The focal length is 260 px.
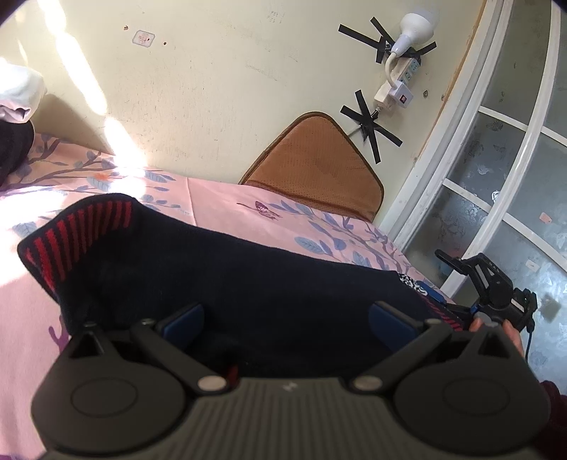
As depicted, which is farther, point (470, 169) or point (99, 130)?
point (470, 169)

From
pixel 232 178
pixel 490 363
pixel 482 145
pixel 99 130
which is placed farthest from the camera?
pixel 482 145

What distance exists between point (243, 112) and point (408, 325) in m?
0.43

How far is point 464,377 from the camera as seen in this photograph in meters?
0.05

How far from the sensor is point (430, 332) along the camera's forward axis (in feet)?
0.27

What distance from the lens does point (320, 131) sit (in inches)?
19.46

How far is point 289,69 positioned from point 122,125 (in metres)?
0.30

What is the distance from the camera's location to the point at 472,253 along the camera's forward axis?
1.754 feet

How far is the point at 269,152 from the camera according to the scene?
1.575ft

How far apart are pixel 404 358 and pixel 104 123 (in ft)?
1.54

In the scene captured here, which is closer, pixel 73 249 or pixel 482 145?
pixel 73 249

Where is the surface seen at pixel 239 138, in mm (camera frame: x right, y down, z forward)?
(-92, -186, 442)

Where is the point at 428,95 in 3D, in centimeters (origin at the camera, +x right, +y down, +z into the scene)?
(38.5, -41.1, 57.8)

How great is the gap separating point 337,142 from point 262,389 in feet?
1.77

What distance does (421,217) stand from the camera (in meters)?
0.71

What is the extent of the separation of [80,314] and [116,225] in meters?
0.06

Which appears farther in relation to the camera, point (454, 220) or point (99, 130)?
point (454, 220)

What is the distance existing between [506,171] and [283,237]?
0.63 m

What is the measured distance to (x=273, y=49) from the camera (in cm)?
36.9

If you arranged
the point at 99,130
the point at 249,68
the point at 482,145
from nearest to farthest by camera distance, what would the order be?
the point at 99,130 → the point at 249,68 → the point at 482,145

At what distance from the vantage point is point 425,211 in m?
0.70

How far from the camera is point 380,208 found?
73.0 centimetres

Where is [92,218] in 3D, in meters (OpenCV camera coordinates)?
(-0.114, -0.014, 0.120)
